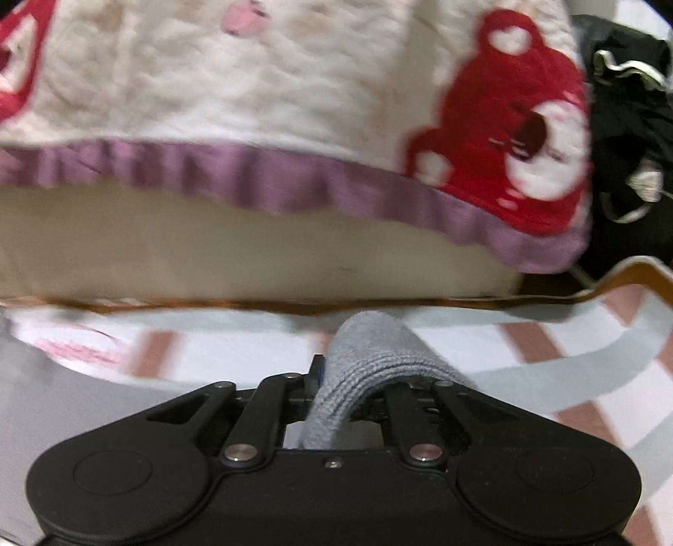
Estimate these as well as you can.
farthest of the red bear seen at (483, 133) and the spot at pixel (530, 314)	the spot at pixel (530, 314)
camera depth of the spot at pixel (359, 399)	3.6 inches
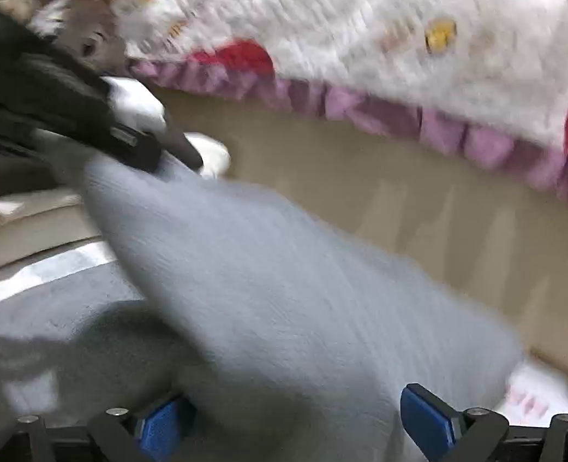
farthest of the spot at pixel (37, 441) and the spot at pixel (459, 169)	the spot at pixel (459, 169)
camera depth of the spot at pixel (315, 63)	19.3 inches
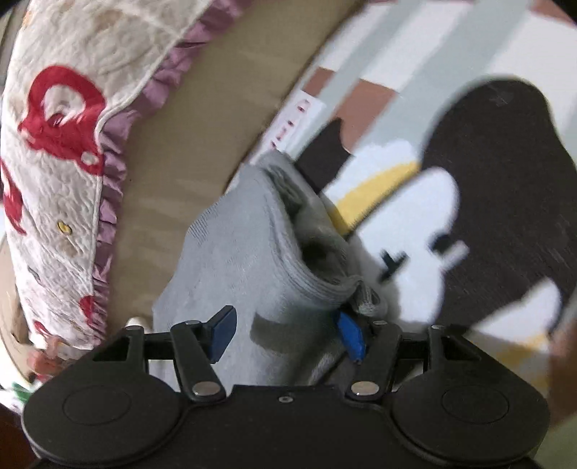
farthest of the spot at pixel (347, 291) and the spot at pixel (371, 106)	the spot at pixel (371, 106)
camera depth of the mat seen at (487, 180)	3.8 inches
